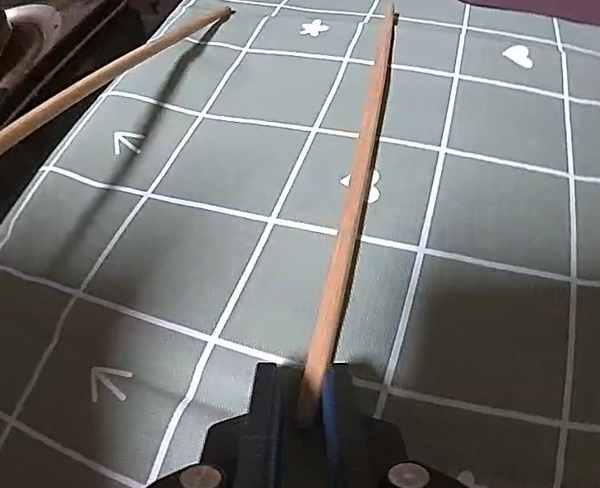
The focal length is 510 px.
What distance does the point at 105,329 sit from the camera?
0.480 feet

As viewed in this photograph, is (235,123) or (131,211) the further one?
(235,123)

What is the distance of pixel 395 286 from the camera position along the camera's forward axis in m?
0.15

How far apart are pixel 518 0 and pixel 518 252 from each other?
0.17 meters

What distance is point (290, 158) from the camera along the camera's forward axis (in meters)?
0.18

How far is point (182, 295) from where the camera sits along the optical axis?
152 mm

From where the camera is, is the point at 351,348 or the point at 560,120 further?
the point at 560,120

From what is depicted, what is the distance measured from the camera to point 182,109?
0.21 m

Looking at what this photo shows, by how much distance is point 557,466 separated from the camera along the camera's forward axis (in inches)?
4.22

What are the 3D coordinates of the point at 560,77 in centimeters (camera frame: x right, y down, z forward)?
(11.7, -7.5, 19.7)

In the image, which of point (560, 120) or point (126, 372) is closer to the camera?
point (126, 372)

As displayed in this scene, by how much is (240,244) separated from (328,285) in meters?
0.03

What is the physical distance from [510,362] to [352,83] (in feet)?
0.43

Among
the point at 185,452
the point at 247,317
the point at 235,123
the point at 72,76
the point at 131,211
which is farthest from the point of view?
the point at 72,76

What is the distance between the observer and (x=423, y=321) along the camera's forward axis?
13.9 centimetres

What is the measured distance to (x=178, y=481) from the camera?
0.08 meters

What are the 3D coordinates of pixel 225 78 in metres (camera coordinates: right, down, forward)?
(-0.034, -0.074, 0.218)

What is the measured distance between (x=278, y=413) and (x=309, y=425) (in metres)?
0.02

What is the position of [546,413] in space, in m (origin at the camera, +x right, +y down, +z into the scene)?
(0.065, 0.044, 0.117)

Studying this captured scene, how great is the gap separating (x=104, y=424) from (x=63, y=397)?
1.7 cm

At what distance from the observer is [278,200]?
0.566 feet

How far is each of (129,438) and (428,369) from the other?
0.08m

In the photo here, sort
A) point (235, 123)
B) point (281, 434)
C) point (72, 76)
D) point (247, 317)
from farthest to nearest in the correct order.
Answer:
point (72, 76), point (235, 123), point (247, 317), point (281, 434)
